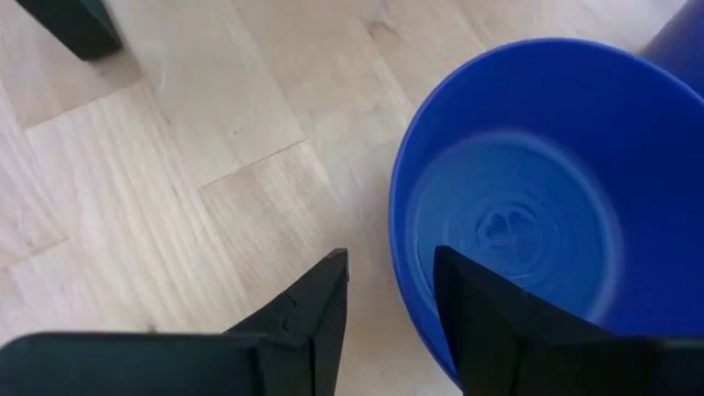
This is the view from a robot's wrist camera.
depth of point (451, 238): 5.6 in
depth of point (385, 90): 6.2 in
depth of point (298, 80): 6.1 in
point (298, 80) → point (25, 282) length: 5.0 in
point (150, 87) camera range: 5.8 in
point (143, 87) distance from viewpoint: 5.8 in
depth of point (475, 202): 5.8 in
